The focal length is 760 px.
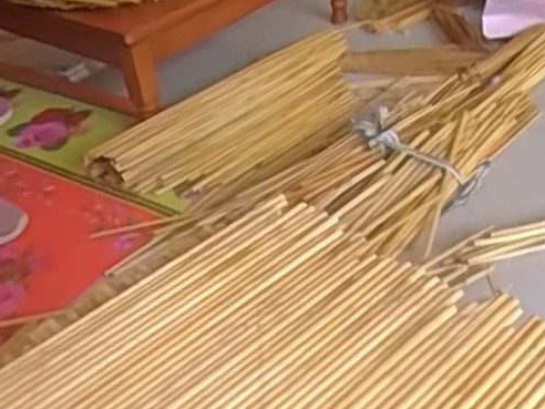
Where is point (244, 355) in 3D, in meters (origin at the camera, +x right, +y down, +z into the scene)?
(-0.022, 0.117, 0.594)

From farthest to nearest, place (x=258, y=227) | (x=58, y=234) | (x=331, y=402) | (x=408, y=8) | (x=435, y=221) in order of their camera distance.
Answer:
1. (x=408, y=8)
2. (x=58, y=234)
3. (x=435, y=221)
4. (x=258, y=227)
5. (x=331, y=402)

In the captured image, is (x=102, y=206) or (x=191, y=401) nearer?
(x=191, y=401)

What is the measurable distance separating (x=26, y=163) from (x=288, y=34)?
0.72m

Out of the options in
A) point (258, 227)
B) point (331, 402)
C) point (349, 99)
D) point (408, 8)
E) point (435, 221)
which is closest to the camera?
point (331, 402)

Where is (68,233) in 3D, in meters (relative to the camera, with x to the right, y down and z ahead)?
(-0.343, 0.048, 1.297)

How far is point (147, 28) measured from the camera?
1.43 meters

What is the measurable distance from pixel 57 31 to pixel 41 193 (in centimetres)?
33.3

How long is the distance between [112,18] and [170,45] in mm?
116

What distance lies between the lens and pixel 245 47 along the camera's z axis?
73.30 inches

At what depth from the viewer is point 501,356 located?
1.818 ft

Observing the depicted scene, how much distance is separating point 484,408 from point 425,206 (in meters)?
0.68

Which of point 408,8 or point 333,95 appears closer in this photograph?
point 333,95

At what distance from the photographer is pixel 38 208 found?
1367 mm

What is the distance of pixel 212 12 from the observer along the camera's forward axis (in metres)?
1.48

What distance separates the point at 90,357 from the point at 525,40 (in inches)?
50.26

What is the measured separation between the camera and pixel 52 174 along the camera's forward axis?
4.798ft

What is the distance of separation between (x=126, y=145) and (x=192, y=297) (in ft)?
2.54

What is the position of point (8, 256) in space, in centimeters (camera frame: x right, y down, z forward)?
(-43.0, 8.5, 126.2)

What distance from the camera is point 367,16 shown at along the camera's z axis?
1.85 metres

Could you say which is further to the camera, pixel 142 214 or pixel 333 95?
pixel 333 95

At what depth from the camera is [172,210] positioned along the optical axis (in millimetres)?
1297

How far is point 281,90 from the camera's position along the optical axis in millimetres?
1563
